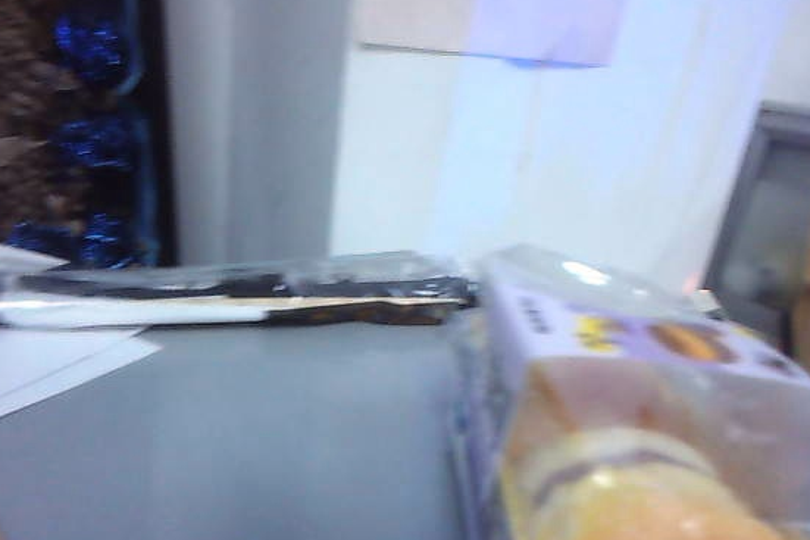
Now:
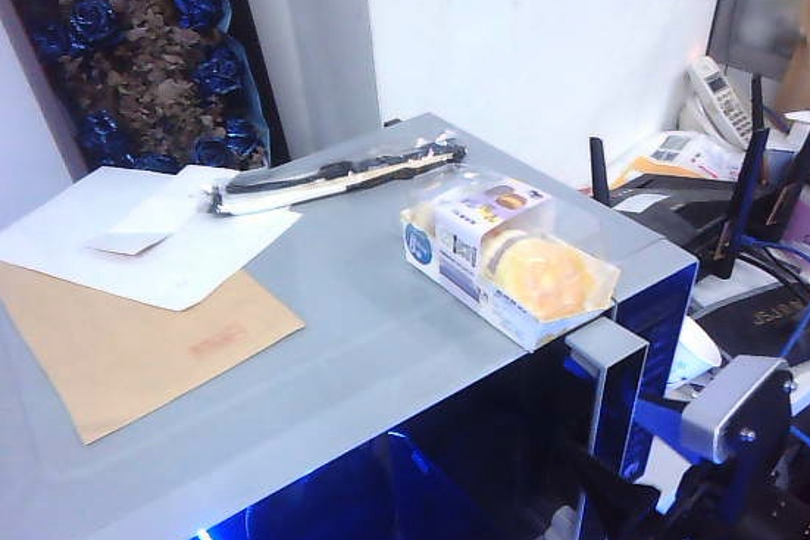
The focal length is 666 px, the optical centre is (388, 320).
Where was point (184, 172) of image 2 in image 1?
out of view
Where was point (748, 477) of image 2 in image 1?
moved
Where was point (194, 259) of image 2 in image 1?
out of view
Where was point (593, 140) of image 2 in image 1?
hidden
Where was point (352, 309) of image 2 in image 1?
out of view
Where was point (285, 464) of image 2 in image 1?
out of view
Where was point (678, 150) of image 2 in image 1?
hidden
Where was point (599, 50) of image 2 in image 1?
[600, 252]
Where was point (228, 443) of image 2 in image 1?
out of view
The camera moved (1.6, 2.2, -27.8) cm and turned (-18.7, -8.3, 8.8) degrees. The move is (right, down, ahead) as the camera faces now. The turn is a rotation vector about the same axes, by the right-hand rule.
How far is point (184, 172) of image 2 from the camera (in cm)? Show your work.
In image 1: out of view, so can't triangulate
Estimated depth ≈ 59.0 cm
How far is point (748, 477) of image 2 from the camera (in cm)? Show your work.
In image 1: it moved, so can't triangulate
Estimated depth ≈ 36.1 cm
